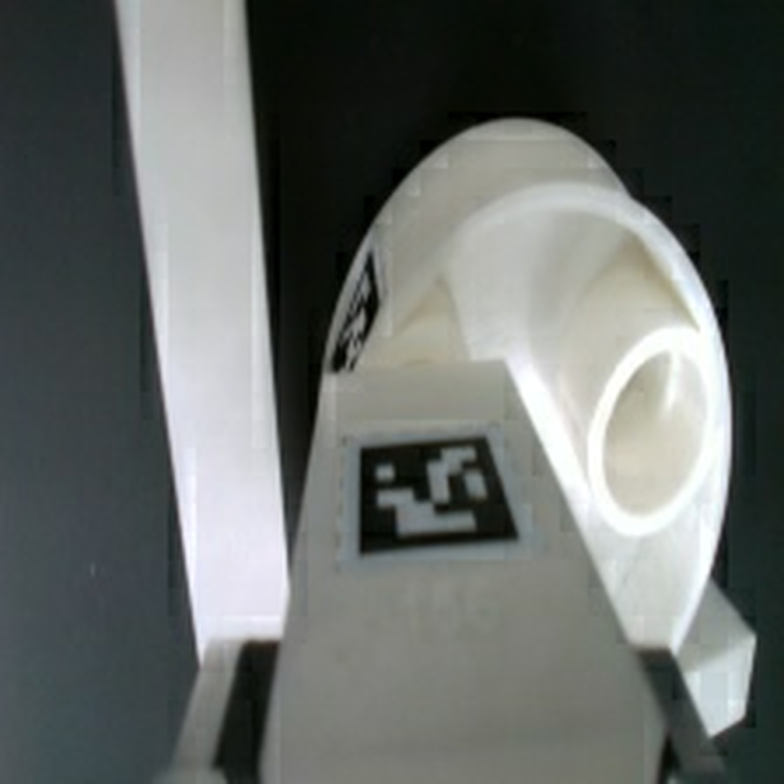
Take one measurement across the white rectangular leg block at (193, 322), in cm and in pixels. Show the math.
Actual size ≈ 1.9 cm
Opposite edges: (155, 327), (262, 314)
Size in the image = √((262 - 155)² + (327 - 314)²) = 108 px
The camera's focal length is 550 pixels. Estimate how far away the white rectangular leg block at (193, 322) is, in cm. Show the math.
Depth = focal length × actual size / size in the image = 550 × 1.9 / 108 = 9.7 cm
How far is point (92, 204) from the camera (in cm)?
12.2
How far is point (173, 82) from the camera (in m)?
0.094
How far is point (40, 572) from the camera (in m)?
0.136
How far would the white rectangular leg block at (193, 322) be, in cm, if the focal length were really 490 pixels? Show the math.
Depth = focal length × actual size / size in the image = 490 × 1.9 / 108 = 8.6 cm
